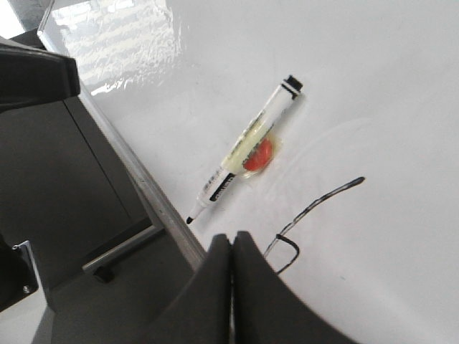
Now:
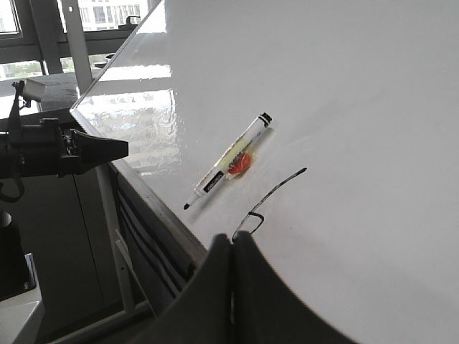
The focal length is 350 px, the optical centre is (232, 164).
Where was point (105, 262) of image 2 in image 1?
[123, 187]
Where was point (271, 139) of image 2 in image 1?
[303, 114]
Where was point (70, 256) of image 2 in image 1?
[85, 186]
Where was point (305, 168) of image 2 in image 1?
[363, 178]
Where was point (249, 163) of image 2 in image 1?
[271, 155]
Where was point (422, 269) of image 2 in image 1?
out of view
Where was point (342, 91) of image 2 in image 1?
[423, 34]
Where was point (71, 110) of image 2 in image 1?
[39, 33]
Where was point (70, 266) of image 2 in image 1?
[88, 195]
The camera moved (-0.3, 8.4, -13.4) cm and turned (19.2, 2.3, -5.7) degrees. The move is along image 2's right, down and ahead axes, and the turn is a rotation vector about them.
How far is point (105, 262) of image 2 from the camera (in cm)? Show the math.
Same point in image 1: (123, 187)
Lens distortion: small
Without the rotation = (123, 187) rotated by (-19.2, -2.3, 5.7) degrees = (90, 300)
Disparity in y = 300 - 262 = 38 px
Pixels from centre = 300 - 164 = 136 px
Depth = (focal length · move down - pixels from centre · move ahead) / disparity = (350 · 8.4 - 136 · (-13.4)) / 38 = (2940 - (-1822.4)) / 38 = 4762.4 / 38 = 125.3 cm
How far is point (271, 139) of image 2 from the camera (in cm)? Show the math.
Same point in image 1: (303, 114)
Lens distortion: small
Without the rotation = (303, 114) rotated by (-19.2, -2.3, 5.7) degrees = (288, 239)
Disparity in y = 239 - 139 = 100 px
Pixels from centre = 239 - 164 = 75 px
Depth = (focal length · move down - pixels from centre · move ahead) / disparity = (350 · 8.4 - 75 · (-13.4)) / 100 = (2940 - (-1005)) / 100 = 3945 / 100 = 39.5 cm
